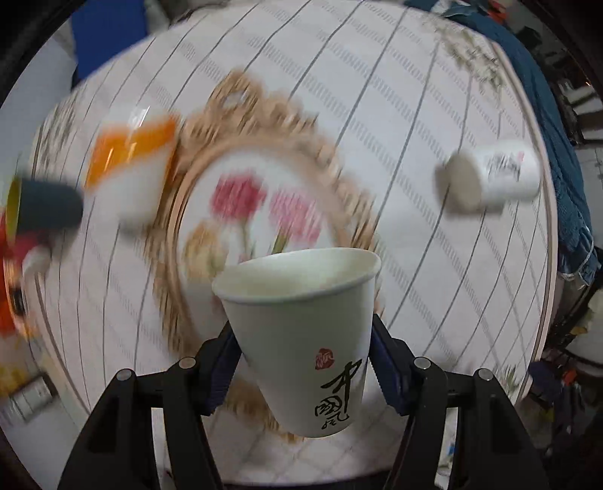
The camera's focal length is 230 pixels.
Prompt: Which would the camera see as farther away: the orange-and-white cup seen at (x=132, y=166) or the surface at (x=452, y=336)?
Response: surface at (x=452, y=336)

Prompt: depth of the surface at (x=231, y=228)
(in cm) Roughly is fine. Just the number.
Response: 19

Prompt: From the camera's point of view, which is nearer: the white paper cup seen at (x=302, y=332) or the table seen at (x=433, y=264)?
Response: white paper cup

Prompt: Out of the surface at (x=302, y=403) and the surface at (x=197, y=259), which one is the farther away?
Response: surface at (x=197, y=259)

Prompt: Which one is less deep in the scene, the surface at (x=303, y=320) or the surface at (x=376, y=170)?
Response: surface at (x=303, y=320)

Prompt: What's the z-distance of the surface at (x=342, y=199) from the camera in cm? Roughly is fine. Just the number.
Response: 19

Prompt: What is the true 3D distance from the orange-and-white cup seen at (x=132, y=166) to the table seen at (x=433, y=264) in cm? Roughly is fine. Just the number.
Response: 28

